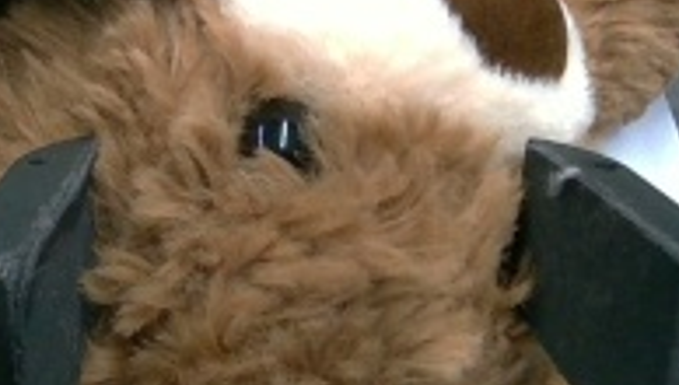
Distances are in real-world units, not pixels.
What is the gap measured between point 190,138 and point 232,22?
0.066 ft

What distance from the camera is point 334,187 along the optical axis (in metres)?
0.101

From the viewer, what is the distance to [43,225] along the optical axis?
0.229 feet

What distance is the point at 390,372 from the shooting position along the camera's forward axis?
9.5 cm

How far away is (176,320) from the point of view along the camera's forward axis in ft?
0.283

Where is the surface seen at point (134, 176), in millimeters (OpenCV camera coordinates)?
(-25, -2, 89)

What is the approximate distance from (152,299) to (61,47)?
0.150 ft

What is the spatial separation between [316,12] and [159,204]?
3.9cm

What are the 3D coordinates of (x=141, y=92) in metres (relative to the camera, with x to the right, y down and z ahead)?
(-0.028, -0.014, 0.104)

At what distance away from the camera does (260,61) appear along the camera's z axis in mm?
107

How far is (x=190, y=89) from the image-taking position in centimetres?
10.5

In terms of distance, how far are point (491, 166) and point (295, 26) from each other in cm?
3.4

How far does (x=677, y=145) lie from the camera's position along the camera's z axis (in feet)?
0.733

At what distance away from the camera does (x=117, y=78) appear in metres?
0.105

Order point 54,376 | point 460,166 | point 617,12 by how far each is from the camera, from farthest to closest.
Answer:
point 617,12
point 460,166
point 54,376

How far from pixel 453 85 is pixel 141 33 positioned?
0.149 ft

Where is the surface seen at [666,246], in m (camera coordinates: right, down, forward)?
(0.029, 0.005, 0.073)

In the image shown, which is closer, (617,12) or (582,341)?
(582,341)

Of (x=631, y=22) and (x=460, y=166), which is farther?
(x=631, y=22)

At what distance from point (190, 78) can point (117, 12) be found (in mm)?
16

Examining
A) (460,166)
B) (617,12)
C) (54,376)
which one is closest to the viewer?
(54,376)

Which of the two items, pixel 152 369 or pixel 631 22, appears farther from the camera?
pixel 631 22

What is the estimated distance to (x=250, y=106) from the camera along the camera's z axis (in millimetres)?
107
